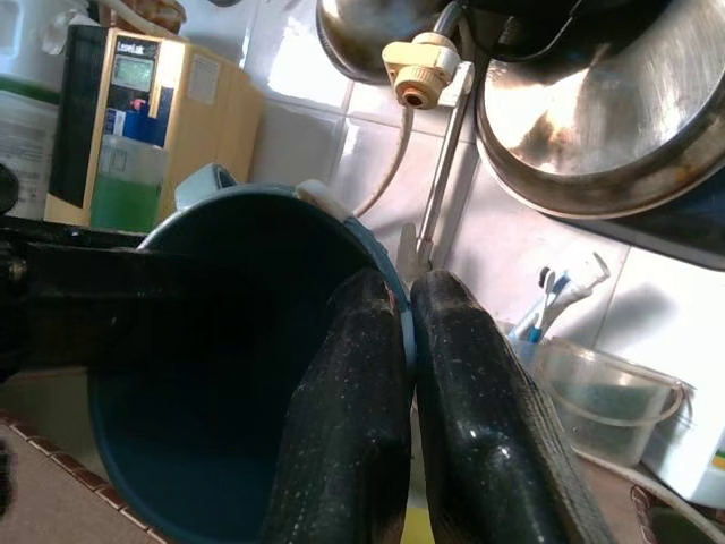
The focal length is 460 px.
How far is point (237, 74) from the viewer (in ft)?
1.883

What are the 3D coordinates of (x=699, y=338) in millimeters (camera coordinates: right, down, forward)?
(319, 71, 436)

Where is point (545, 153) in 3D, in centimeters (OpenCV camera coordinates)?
(18.4, -11.3, 46.6)

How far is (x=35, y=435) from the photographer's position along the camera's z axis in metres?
0.268

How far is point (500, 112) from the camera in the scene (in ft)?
1.618

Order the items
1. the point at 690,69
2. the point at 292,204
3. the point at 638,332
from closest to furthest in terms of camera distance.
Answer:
the point at 292,204 → the point at 690,69 → the point at 638,332

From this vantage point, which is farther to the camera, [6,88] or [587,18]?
[6,88]

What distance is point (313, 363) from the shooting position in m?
0.067

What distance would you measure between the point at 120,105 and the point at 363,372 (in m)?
0.601

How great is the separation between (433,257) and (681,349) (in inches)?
10.99

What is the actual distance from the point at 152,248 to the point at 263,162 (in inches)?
23.29

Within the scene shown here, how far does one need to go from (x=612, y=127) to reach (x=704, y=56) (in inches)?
3.21

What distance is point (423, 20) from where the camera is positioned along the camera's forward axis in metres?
0.473

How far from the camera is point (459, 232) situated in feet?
1.866

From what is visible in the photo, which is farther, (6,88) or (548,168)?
(6,88)

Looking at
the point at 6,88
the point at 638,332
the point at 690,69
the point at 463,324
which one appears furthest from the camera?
the point at 6,88

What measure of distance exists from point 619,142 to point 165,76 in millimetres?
479

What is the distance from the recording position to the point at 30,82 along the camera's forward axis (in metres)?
0.648

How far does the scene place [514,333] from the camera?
48.8 centimetres

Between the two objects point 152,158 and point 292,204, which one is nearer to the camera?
point 292,204

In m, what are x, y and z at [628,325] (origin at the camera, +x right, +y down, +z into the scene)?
(0.290, 0.068, 0.502)

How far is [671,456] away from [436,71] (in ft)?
1.324

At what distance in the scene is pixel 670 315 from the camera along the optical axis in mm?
486
